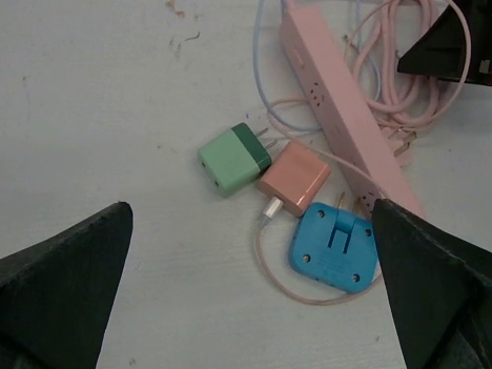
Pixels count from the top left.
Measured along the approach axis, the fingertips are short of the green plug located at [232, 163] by 4 in.
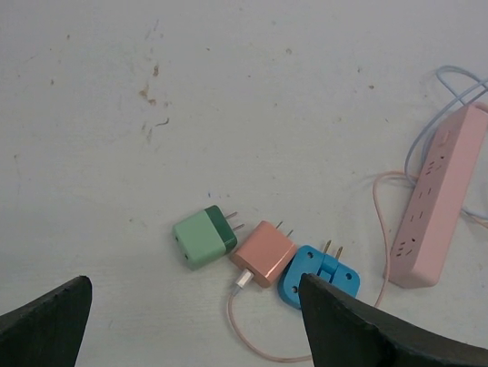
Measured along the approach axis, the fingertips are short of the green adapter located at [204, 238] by 4 in.
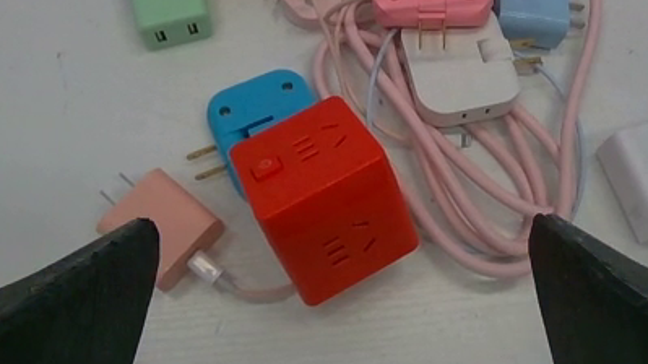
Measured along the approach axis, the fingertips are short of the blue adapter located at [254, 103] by 6 in.
